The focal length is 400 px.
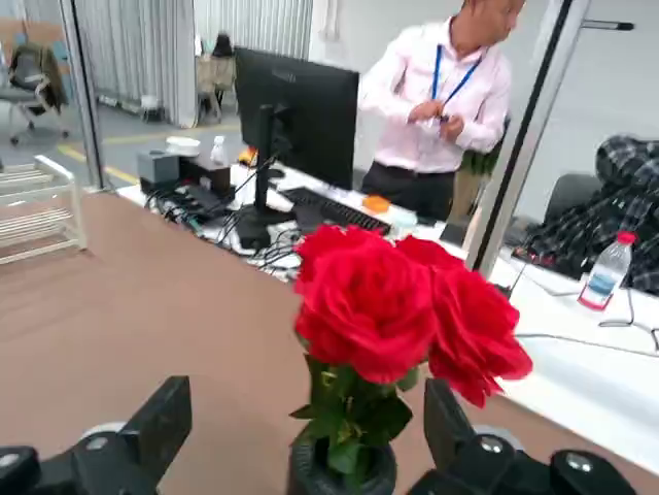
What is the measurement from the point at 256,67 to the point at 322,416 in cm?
111.0

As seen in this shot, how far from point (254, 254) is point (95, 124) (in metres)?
0.655

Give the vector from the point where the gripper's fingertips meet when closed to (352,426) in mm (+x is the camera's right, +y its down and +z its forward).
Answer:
(25, 86, 158)

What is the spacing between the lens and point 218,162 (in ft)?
4.305

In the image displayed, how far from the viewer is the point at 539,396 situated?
71.4 cm

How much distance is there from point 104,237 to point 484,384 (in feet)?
3.351

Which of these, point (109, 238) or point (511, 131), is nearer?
point (511, 131)

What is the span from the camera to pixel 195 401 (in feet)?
1.993

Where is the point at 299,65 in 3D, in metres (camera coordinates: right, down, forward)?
(-0.085, -0.496, 1.052)

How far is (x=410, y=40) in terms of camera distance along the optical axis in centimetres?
142.7

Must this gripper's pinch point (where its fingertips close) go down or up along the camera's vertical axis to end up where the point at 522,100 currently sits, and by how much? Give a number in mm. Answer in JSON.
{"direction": "up", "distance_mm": 245}

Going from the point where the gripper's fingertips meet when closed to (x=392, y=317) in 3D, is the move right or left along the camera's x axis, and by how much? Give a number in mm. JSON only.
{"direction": "right", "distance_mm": 48}

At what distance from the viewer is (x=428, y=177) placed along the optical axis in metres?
1.543

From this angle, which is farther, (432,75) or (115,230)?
(432,75)

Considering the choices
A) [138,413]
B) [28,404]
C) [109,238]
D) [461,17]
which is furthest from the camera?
[461,17]

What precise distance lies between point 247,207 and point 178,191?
0.699 ft

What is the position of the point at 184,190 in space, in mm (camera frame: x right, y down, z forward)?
(-449, -193, 1224)

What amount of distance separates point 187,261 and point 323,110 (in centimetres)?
51.8

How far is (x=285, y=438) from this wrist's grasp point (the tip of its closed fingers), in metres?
0.472

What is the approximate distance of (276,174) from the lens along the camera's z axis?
159.0cm

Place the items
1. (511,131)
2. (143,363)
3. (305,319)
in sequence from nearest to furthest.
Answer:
(305,319)
(511,131)
(143,363)

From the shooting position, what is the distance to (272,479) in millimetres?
517

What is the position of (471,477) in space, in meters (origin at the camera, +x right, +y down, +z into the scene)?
(0.028, 0.045, 0.080)

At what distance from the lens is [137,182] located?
141.0 centimetres

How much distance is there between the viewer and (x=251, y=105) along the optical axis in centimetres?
125.4

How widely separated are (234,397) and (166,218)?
70.1 cm
